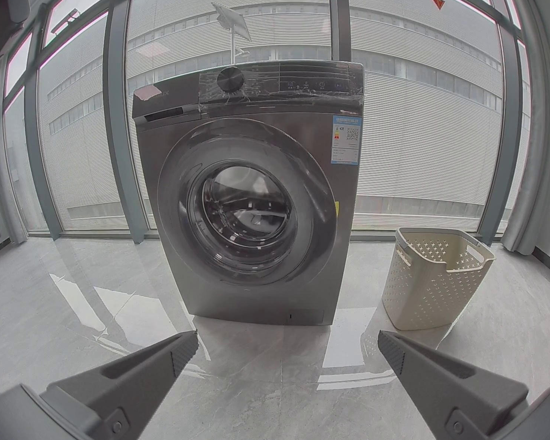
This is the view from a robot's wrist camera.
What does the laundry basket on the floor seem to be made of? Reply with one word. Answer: Plastic
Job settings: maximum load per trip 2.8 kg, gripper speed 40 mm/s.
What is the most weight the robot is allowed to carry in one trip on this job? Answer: 2.8 kg per trip
Find the depth of the surface at (202, 312). Give it in m. Answer: 0.698
For my depth test, please say which of the surface at (441, 313) and the surface at (185, 125) is the farther object. Answer: surface at (441, 313)
Which has the larger depth value, the surface at (118, 186) or the washing machine at (253, 188)? Answer: surface at (118, 186)
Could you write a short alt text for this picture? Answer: A dark grey washing machine and a pale basket stand on a shiny tiled floor in front of tall windows.
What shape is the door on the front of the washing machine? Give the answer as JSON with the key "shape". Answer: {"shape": "round"}
